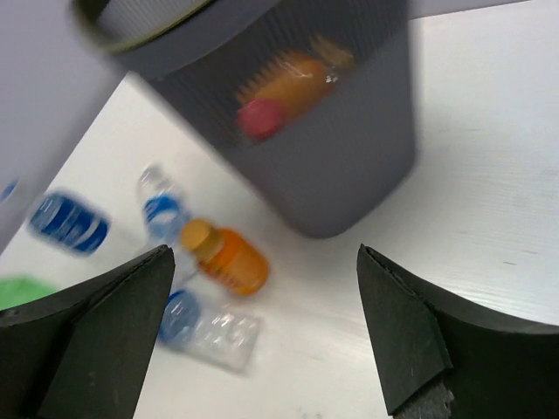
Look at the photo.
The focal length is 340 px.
Pulling a string tight with the blue label @ x=63, y=220 as the anchor and the bottle @ x=225, y=257 as the far end, which way does it stretch in the image, right or left?
Answer: Right
To widen the gap between the bottle @ x=225, y=257 and the blue label @ x=63, y=220 by moving only the blue label @ x=63, y=220, should it be shoved left or right in the image?
Answer: Left
